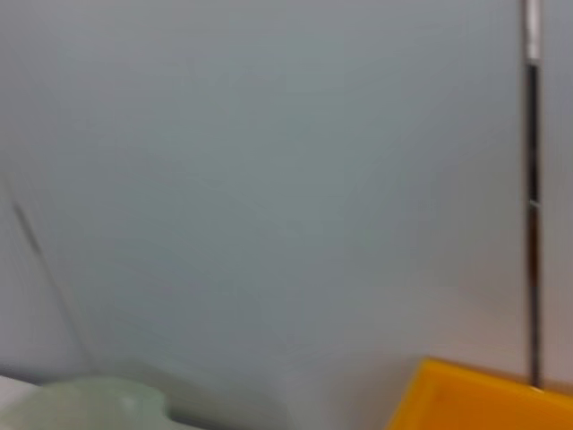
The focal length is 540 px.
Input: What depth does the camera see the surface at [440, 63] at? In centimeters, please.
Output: The surface at [440, 63] sits about 26.8 centimeters away.
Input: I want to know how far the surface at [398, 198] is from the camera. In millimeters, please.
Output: It's roughly 310 millimeters from the lens.
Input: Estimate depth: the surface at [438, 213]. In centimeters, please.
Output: Estimated at 30.4 centimeters.
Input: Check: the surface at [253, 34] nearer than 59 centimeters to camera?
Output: Yes.
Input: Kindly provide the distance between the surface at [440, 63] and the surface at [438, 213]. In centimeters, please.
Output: Roughly 8.3 centimeters.
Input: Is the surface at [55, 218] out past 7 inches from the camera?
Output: Yes.
